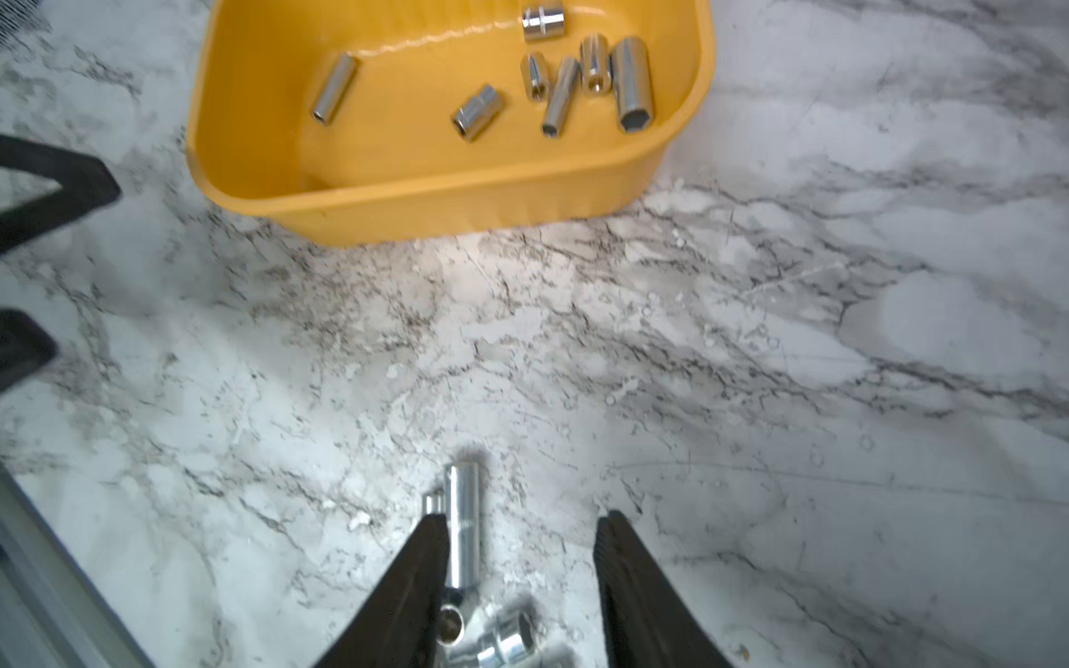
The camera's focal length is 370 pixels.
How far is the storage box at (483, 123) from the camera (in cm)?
17.0
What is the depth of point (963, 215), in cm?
18.2
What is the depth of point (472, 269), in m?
0.21
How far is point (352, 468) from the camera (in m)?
0.20
